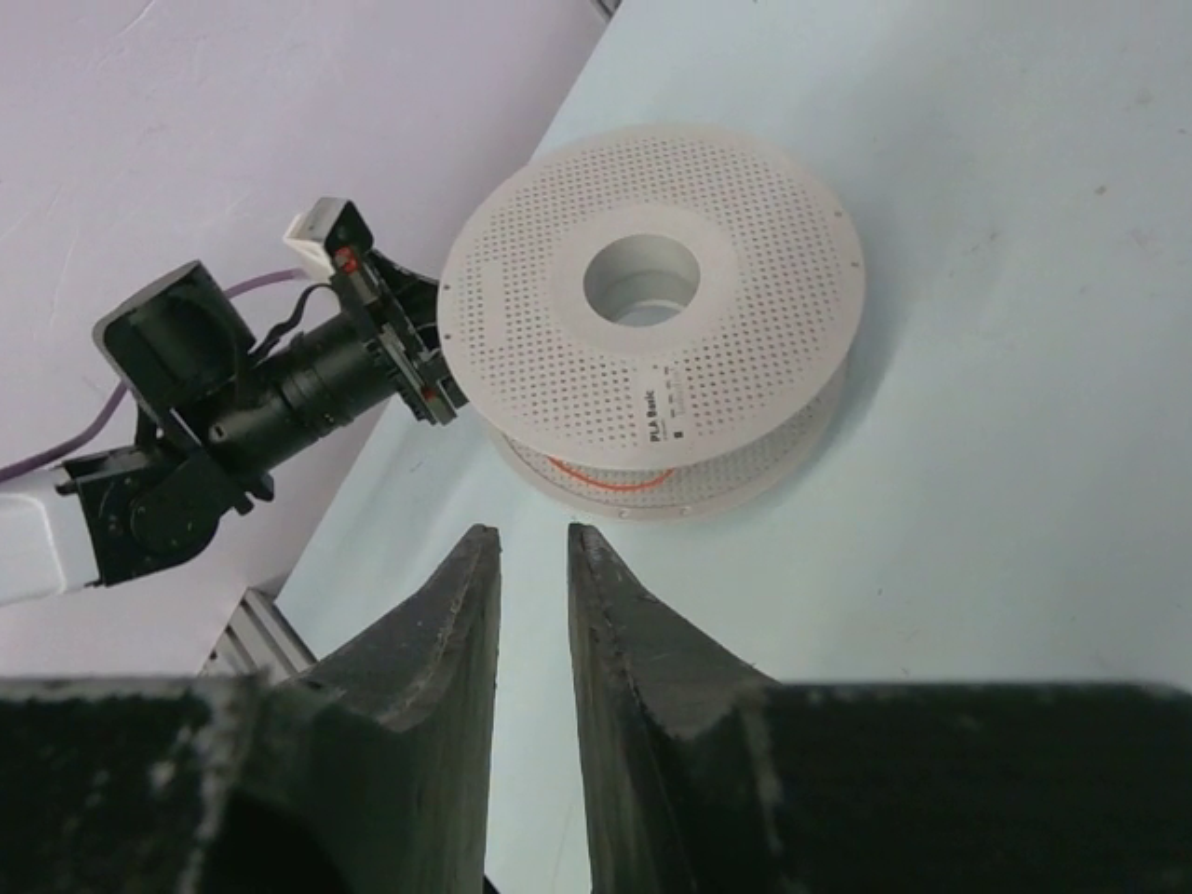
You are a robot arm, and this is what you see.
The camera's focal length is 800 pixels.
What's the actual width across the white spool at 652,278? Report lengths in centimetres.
19.0 cm.
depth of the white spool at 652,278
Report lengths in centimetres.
40.4 cm.
